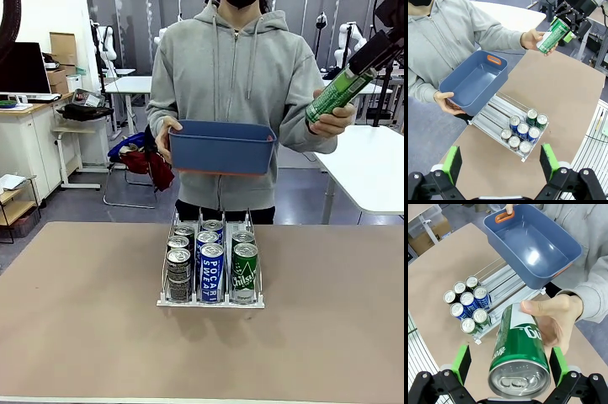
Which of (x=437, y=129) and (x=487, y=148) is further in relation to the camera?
(x=437, y=129)

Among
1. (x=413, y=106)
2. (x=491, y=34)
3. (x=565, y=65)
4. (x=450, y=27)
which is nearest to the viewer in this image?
(x=450, y=27)

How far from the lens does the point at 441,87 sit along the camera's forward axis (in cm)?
60.1

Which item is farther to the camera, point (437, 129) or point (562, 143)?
point (437, 129)

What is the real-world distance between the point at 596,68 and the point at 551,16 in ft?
4.813

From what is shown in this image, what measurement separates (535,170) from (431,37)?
78.4 centimetres

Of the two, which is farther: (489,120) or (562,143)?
(489,120)

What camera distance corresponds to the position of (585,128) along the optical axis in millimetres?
760

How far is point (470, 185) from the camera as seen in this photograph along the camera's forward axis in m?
0.675

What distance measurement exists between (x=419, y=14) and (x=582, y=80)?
3.228 ft

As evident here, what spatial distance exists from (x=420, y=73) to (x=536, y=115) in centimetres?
56.7

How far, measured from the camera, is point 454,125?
71.34 inches

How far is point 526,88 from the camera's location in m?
0.913

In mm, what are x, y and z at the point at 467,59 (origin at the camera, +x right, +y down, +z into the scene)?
(-186, -188, 666)

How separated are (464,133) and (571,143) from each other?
0.603m

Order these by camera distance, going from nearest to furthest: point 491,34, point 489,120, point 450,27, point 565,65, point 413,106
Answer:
point 450,27 < point 491,34 < point 489,120 < point 565,65 < point 413,106

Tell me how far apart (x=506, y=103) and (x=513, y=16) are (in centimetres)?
95.4

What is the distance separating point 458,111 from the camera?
1.968ft

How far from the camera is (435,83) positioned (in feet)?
2.249

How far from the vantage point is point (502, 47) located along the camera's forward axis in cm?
68.5

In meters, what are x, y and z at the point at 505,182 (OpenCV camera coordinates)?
(-0.008, 0.414, 0.673)

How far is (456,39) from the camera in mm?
623

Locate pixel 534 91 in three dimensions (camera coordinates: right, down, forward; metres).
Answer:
(0.161, -0.052, 0.899)
